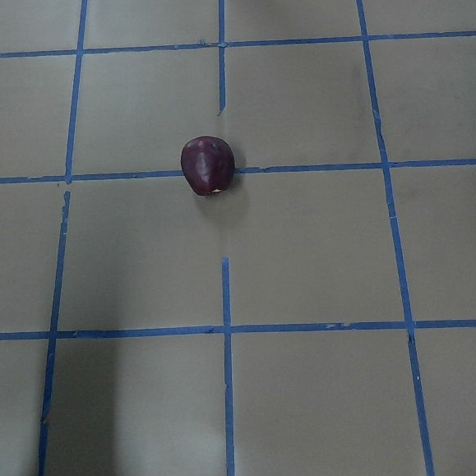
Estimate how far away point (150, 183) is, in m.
0.880
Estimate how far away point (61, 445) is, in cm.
73.9
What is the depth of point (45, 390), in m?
0.764
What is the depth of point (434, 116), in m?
0.906
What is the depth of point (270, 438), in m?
0.722
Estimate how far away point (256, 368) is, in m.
0.765
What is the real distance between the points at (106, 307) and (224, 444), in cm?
23.9
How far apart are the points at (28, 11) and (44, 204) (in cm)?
38.8
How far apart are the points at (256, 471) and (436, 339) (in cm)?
29.1
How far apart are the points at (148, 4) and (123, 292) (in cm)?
52.1
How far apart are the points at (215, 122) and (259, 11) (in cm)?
23.2
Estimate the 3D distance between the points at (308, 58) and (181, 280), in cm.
42.4
